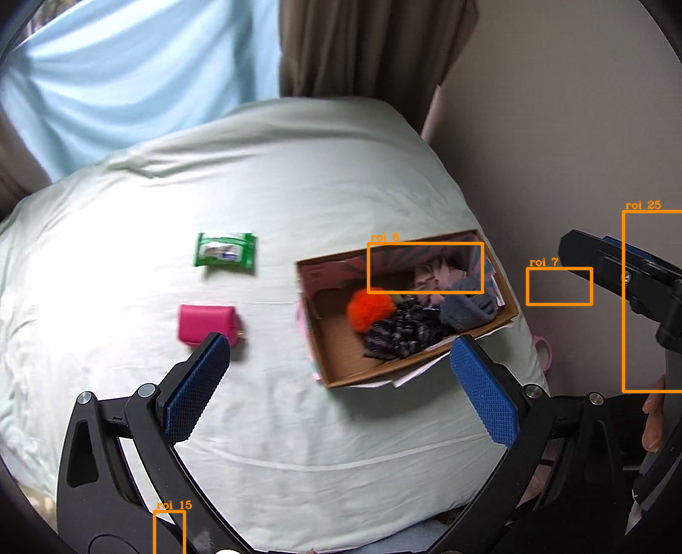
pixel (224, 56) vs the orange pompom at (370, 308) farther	Pixel (224, 56)
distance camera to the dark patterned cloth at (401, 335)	13.6 in
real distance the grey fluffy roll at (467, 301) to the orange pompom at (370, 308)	5.6 in
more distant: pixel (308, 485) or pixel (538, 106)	Pixel (538, 106)
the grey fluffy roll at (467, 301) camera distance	13.5 in
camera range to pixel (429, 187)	22.2 in
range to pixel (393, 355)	13.8 in
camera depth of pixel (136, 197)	18.9 in
